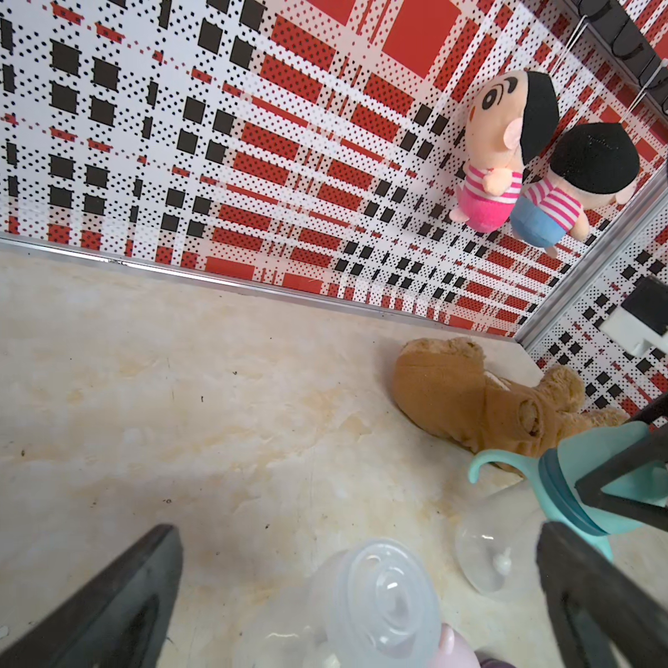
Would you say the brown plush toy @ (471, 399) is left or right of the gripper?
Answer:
Right
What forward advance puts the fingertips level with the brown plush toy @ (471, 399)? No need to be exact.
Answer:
288 millimetres
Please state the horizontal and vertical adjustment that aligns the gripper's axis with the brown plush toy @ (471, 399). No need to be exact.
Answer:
Right: 131 millimetres / down: 173 millimetres
